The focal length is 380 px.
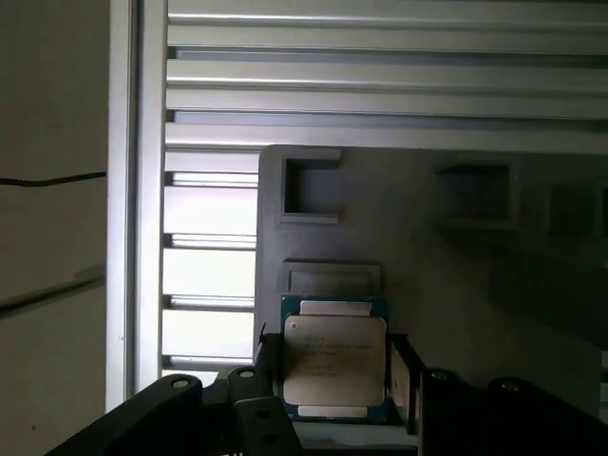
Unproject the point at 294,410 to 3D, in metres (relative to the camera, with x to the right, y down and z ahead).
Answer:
(-0.005, 0.075, 0.156)

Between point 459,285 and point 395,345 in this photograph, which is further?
point 459,285

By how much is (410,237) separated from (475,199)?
4.6 centimetres

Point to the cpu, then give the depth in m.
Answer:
[333,359], 0.154 m

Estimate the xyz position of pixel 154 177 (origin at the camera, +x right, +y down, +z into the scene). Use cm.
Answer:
(-9.6, -3.5, 23.9)

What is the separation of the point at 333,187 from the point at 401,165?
0.143ft

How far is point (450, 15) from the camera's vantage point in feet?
0.762

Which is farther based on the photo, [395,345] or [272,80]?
[272,80]

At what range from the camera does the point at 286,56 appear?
23.7 centimetres

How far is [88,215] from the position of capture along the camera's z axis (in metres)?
1.049

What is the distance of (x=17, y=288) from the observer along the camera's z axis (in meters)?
1.060

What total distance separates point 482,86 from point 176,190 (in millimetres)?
204

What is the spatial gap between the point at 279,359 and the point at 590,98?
0.246 meters

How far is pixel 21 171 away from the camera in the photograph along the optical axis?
1.049 m

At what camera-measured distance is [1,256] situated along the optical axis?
1057mm

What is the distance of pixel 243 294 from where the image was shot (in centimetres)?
24.1

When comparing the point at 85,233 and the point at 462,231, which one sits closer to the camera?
the point at 462,231

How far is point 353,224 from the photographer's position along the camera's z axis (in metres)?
0.231
